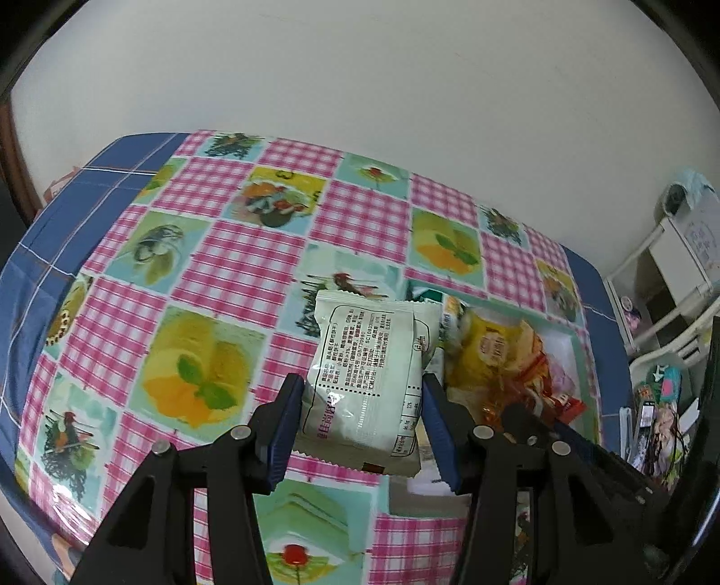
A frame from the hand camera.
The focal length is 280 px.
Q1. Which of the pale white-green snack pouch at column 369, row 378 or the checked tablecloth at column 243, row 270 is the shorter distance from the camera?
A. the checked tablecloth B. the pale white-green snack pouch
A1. B. the pale white-green snack pouch

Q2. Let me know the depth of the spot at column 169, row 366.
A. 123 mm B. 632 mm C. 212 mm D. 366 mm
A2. C. 212 mm

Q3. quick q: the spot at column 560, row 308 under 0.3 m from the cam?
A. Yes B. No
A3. B. No

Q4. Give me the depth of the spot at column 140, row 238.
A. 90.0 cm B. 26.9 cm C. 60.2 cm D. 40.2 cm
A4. B. 26.9 cm

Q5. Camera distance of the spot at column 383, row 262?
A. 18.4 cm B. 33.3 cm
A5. B. 33.3 cm

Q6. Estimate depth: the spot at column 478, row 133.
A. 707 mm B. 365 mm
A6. B. 365 mm

